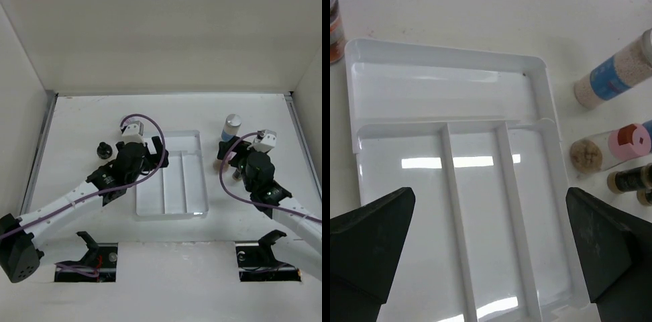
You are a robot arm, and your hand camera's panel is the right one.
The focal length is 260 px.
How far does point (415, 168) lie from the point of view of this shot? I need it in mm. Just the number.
327

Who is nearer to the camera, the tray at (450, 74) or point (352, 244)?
point (352, 244)

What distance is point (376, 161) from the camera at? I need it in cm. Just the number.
31.1

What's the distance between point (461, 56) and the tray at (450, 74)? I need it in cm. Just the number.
3.2

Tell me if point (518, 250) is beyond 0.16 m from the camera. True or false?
True.

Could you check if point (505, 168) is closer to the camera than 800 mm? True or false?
True.

